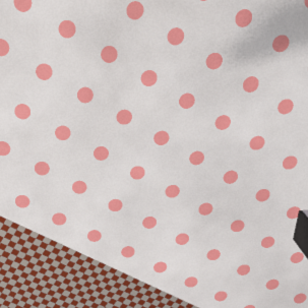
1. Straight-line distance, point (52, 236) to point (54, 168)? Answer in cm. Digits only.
4.4
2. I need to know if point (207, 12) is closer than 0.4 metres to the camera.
yes
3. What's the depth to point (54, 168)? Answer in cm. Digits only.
22.2
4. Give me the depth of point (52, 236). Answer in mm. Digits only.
238
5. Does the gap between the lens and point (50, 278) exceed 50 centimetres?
yes
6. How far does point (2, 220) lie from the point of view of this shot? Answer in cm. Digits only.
95.6
